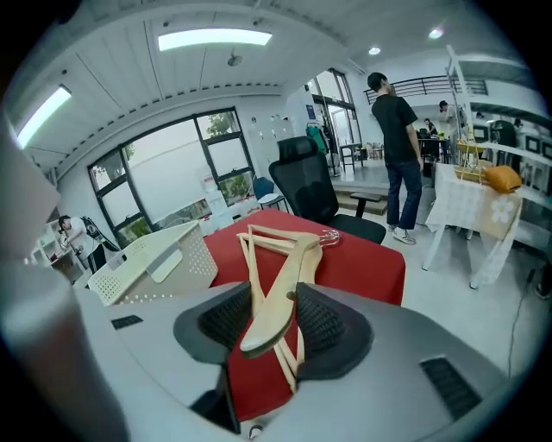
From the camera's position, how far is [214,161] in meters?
2.603

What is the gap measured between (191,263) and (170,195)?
9.608 ft

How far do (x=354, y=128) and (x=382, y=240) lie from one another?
581.5 centimetres

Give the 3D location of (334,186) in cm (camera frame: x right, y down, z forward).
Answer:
(133.6, -70.4, 267.6)

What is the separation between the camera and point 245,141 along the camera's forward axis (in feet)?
8.947

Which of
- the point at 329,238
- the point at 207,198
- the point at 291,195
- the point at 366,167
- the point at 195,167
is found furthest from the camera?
the point at 366,167

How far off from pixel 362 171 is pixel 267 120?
109.22 inches

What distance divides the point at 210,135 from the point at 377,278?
3345 millimetres

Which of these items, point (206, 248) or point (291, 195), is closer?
point (206, 248)

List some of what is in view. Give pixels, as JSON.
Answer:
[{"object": "top hanger", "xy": [276, 294]}, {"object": "person", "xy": [398, 146]}]

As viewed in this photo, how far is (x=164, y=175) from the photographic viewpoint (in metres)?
2.148

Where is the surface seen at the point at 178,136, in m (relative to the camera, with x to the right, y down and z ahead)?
(-1.989, -1.713, 2.094)

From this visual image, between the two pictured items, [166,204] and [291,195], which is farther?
[166,204]

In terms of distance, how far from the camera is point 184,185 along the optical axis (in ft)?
7.900

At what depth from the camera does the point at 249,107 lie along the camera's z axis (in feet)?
8.002

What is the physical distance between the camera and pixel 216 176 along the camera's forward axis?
2700mm

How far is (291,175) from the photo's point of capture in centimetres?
92.6

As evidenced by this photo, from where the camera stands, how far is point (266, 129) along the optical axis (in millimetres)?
2257
